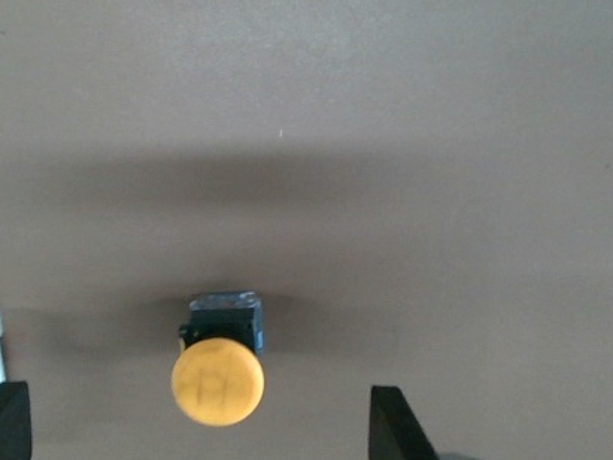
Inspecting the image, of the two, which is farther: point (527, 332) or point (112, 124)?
point (527, 332)

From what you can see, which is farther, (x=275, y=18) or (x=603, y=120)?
(x=603, y=120)

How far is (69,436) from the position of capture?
331mm

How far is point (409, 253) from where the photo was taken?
32.1cm

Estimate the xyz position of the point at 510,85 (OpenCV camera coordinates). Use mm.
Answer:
(105, -75, 305)

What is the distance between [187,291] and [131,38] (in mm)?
139

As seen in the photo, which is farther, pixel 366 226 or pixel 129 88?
pixel 366 226

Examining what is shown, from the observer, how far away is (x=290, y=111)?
0.299 m

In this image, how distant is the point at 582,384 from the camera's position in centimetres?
34.4

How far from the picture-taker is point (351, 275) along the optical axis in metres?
0.321

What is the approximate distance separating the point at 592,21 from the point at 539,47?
0.095ft

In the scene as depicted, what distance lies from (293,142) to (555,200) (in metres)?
0.143

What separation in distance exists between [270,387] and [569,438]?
17.2 centimetres

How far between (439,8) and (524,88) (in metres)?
0.061

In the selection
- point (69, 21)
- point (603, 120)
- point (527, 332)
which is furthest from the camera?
point (527, 332)

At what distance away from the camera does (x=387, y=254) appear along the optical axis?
1.049ft

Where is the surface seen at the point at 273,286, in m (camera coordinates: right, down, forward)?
(-0.019, 0.030, 0.319)

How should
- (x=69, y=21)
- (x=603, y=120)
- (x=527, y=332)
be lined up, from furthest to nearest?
(x=527, y=332) > (x=603, y=120) > (x=69, y=21)

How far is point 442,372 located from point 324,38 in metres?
0.194

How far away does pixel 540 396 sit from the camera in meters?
0.344

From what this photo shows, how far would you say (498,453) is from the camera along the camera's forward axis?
1.151 ft

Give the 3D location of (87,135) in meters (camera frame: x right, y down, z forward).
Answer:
(-0.116, -0.050, 0.294)

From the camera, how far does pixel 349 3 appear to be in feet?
0.950
